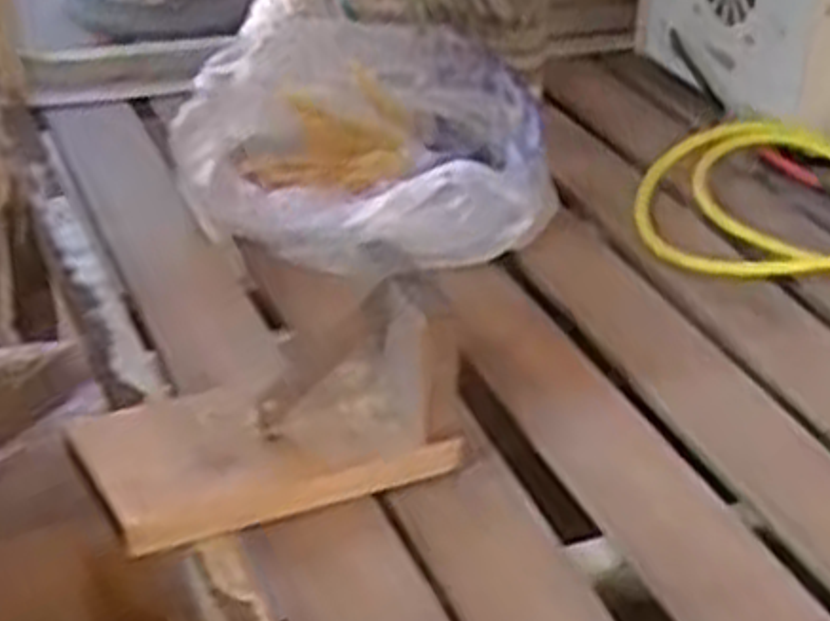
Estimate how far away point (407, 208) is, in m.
0.895
